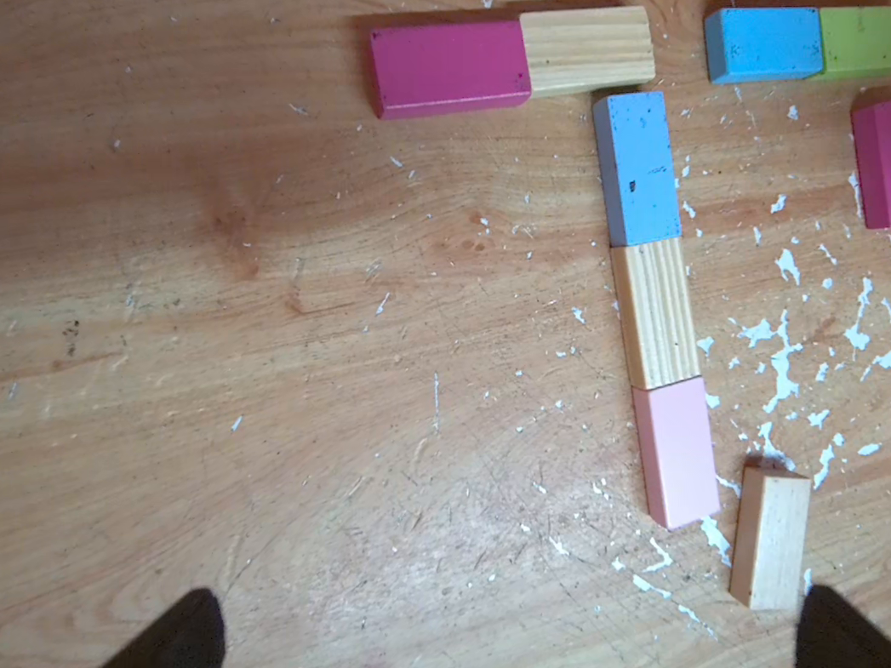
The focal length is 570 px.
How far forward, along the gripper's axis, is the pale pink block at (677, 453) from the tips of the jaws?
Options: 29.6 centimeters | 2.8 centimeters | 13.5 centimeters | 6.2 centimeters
13.5 centimeters
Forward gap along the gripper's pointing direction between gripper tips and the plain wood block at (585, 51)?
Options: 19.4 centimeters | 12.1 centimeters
19.4 centimeters
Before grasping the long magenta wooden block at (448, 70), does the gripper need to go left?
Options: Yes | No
Yes
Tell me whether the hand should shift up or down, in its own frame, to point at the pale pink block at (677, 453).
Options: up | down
down
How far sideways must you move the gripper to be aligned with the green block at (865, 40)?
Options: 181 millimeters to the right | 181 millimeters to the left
181 millimeters to the right
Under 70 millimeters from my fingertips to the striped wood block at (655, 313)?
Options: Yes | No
No
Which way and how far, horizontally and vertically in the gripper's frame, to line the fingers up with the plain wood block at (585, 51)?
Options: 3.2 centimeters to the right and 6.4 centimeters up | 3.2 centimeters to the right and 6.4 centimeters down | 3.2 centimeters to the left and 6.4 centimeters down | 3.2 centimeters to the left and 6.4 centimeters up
3.2 centimeters to the right and 6.4 centimeters up
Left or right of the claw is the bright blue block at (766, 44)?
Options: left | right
right
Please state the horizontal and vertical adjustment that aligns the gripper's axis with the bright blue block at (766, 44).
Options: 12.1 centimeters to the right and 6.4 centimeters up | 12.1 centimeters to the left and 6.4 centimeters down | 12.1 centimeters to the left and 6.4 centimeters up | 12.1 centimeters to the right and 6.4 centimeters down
12.1 centimeters to the right and 6.4 centimeters up
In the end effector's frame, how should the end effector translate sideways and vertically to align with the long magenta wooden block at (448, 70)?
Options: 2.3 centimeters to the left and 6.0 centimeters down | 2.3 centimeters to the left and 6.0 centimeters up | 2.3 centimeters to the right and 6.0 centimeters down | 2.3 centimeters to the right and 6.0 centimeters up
2.3 centimeters to the left and 6.0 centimeters up
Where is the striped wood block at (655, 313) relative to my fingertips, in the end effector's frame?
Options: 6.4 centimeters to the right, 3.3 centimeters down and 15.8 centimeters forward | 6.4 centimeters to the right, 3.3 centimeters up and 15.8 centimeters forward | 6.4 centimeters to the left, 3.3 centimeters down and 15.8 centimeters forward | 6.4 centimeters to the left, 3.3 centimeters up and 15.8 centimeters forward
6.4 centimeters to the right, 3.3 centimeters down and 15.8 centimeters forward
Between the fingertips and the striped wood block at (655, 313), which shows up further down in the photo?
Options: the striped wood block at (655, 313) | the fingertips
the fingertips
